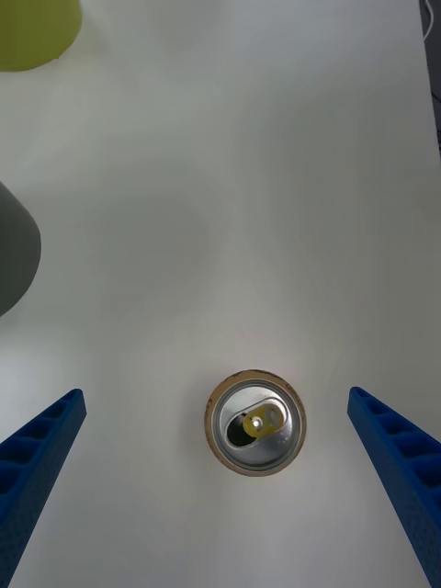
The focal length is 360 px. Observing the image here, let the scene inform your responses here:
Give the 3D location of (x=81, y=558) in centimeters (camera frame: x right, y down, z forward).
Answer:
(-12.1, 23.0, 31.4)

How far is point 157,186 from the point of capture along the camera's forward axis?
408 mm

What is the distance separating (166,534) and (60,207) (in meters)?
0.350

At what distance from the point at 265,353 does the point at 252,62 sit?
0.363 metres

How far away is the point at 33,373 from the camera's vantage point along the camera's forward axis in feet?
1.175

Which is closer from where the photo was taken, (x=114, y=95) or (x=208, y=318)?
(x=208, y=318)

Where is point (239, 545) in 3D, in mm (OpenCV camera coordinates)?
(18, 216, 310)

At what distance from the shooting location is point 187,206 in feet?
1.309

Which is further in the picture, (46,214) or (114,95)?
(114,95)

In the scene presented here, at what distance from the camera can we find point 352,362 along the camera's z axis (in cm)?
34.6

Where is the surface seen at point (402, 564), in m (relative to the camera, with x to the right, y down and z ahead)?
(0.155, 0.226, 0.301)

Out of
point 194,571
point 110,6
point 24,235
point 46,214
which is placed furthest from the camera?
point 110,6

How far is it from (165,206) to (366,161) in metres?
0.230

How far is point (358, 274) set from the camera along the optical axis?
36.9 centimetres

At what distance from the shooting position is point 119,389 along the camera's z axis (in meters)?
0.350

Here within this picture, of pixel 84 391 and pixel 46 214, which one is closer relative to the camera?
pixel 84 391

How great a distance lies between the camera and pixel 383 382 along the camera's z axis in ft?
1.113

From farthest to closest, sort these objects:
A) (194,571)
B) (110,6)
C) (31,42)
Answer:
(110,6), (31,42), (194,571)

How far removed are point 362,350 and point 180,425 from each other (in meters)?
0.188

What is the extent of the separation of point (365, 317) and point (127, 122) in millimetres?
353

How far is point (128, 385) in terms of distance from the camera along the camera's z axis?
35.0 centimetres

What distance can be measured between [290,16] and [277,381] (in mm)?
486

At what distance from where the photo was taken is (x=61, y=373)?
0.356 metres
